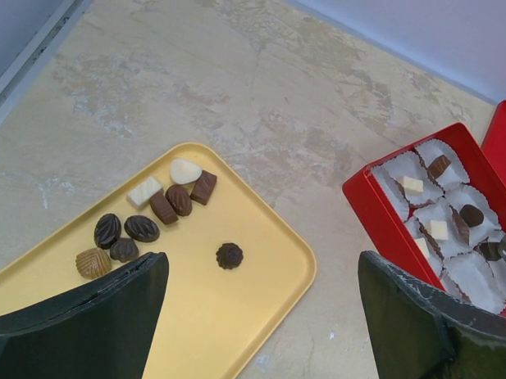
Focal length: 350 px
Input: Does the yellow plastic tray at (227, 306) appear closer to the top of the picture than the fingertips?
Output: No.
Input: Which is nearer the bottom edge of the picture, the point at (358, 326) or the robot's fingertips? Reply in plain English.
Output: The point at (358, 326) is nearer the bottom of the picture than the robot's fingertips.
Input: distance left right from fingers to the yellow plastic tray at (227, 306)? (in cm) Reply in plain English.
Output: Relative to the jaws, the side-to-side position of the yellow plastic tray at (227, 306) is 4.7 cm left.
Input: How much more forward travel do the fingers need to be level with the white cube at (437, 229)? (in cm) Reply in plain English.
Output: The white cube at (437, 229) lies ahead of the gripper tips, along the gripper axis, by 20.8 cm.
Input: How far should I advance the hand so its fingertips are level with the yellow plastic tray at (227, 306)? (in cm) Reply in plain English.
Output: Looking down the gripper's axis, the fingertips are behind the yellow plastic tray at (227, 306) by 8.4 cm.
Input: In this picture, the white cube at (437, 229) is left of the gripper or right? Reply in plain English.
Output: Measured against the claw, the white cube at (437, 229) lies right.
